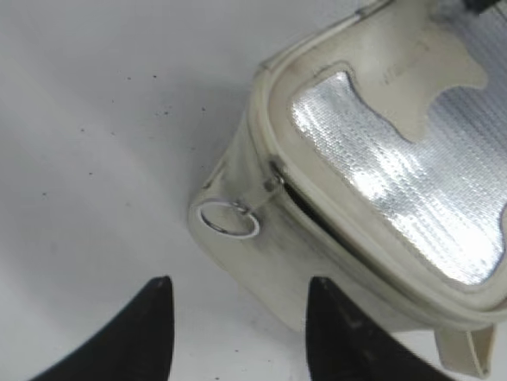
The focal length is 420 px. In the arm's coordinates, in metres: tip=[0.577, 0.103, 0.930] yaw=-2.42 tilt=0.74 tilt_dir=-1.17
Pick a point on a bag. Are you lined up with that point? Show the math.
Bag: pixel (360, 176)
Going straight down, the gripper lands at: (162, 329)
Gap right in the picture ≈ 0.067 m
Gap up in the picture ≈ 0.064 m
Picture right, in the arm's axes = (cos(yaw), sin(yaw)) = (cos(-2.42), sin(-2.42)) = (-0.751, -0.661)
Picture up, in the arm's axes = (-sin(yaw), cos(yaw)) = (0.661, -0.751)
Move = gap right * picture right + gap up * picture up = 0.067 * (-0.751, -0.661) + 0.064 * (0.661, -0.751) = (-0.008, -0.092) m
New position = tip + move = (0.577, 0.103) + (-0.008, -0.092) = (0.569, 0.011) m
Length of the move = sqrt((-0.008)^2 + (-0.092)^2) = 0.092 m
Lined up (within 0.02 m)? 0.092 >= 0.02, so no
